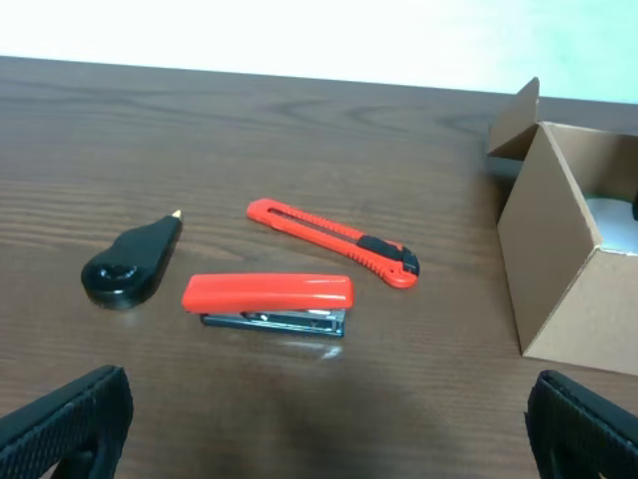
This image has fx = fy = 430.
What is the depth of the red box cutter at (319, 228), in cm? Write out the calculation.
Actual span ≈ 14.5 cm
Edge pixels: (257, 199), (418, 275)
Apparent span = √((418 − 257)² + (275 − 199)²) = 178 px
Depth = focal length × actual span ÷ apparent span = 430 × 14.5 ÷ 178 = 35.0 cm
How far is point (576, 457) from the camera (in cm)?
8.0
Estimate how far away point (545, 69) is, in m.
0.580
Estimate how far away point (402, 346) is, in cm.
27.7
